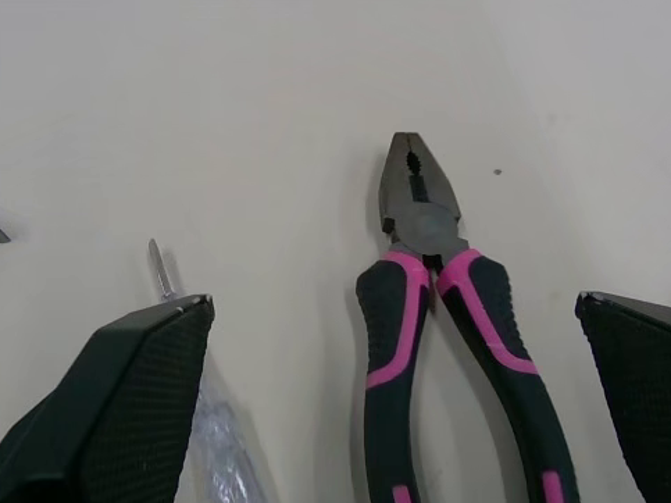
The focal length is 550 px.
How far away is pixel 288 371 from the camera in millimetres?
170

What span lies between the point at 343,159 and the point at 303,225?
3.7 cm

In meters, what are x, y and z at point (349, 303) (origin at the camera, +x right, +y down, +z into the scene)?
(0.004, 0.018, 0.183)

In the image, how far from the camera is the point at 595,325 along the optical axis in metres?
0.095

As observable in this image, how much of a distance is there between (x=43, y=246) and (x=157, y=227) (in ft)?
0.131

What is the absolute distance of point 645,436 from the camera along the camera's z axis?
79mm

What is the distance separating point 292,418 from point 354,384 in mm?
22

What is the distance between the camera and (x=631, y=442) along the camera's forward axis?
0.271ft

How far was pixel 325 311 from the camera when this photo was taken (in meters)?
0.182

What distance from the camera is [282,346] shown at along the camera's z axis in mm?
174

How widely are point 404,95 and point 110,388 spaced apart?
0.675 ft

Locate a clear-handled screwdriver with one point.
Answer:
(225,460)

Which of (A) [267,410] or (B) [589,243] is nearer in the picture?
(A) [267,410]

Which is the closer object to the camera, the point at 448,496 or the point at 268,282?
the point at 448,496

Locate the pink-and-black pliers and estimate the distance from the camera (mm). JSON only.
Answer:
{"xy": [500, 360], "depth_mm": 158}

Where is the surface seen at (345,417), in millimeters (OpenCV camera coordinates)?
(3, 50, 161)

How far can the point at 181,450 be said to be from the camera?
3.37 inches

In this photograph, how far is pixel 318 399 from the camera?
0.164 metres
